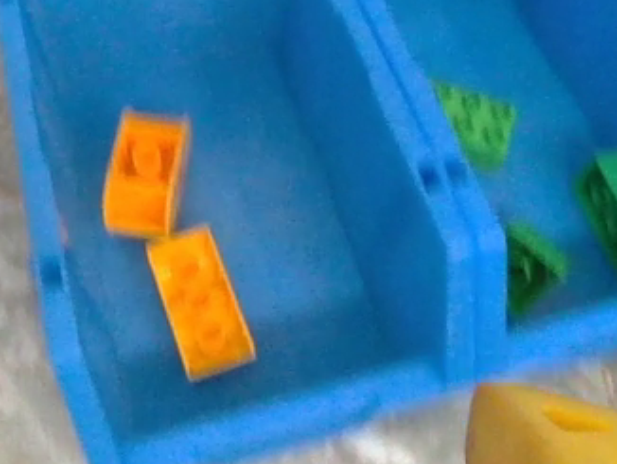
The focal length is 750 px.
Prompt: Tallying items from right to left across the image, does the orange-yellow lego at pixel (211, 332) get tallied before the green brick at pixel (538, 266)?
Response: no

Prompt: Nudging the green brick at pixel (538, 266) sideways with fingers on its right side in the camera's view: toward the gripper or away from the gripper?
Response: toward the gripper

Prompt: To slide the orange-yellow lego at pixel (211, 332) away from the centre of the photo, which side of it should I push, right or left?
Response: right

